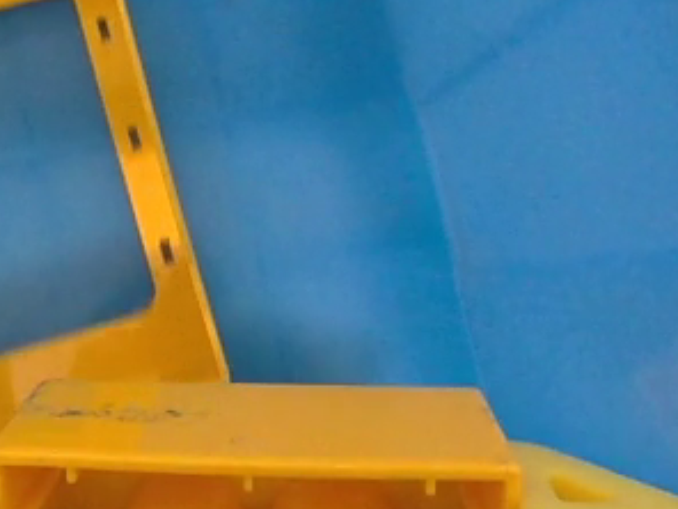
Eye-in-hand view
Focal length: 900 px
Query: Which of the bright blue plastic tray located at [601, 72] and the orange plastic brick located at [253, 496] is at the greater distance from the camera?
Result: the bright blue plastic tray
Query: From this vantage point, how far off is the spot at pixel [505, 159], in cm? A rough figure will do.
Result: ~16 cm
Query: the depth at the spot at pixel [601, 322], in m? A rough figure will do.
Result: ~0.14 m
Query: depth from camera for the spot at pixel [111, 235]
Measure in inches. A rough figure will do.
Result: ~7 in
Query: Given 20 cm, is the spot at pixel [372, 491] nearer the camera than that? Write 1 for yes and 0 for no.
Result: 1
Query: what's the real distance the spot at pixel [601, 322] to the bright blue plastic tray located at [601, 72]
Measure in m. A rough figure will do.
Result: ~0.04 m
